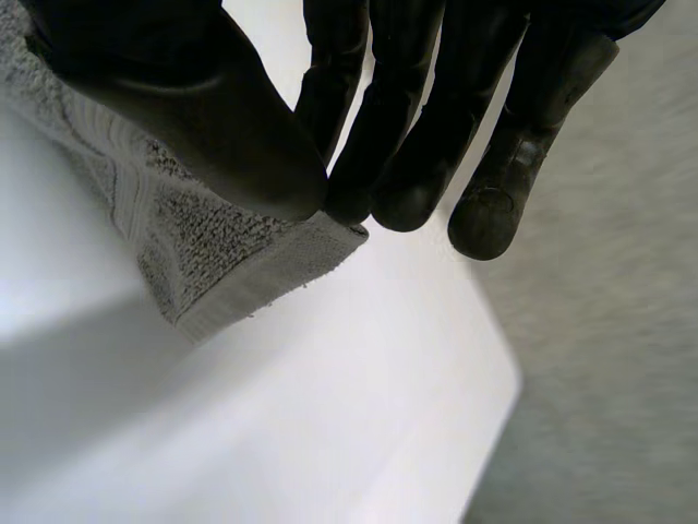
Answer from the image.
**Question:** How long would a straight line from the spot at pixel <352, 302> to the spot at pixel <146, 277> be?
Options: 243 millimeters | 392 millimeters | 634 millimeters | 1026 millimeters
**Answer:** 243 millimeters

**Question:** Give the depth of the spot at pixel <146, 277> relative to the camera.
Options: 319 millimeters | 1050 millimeters | 579 millimeters | 176 millimeters
**Answer:** 319 millimeters

**Question:** Looking at this photo, what's the depth of the spot at pixel <532, 193>?
Options: 2574 millimeters | 1331 millimeters | 688 millimeters
**Answer:** 688 millimeters

**Question:** i need the depth for the spot at pixel <352, 302>
Options: 1665 millimeters | 500 millimeters | 913 millimeters
**Answer:** 500 millimeters

**Question:** The spot at pixel <453, 491> is it farther from camera than the spot at pixel <553, 371>?
Options: No | Yes
**Answer:** No

**Question:** Any idea how far the spot at pixel <453, 491> is from the spot at pixel <39, 182>?
Options: 248 millimeters | 532 millimeters
**Answer:** 532 millimeters

**Question:** From where this photo was taken, how far away is the spot at pixel <106, 206>?
Options: 149 millimeters | 70 millimeters | 318 millimeters
**Answer:** 318 millimeters

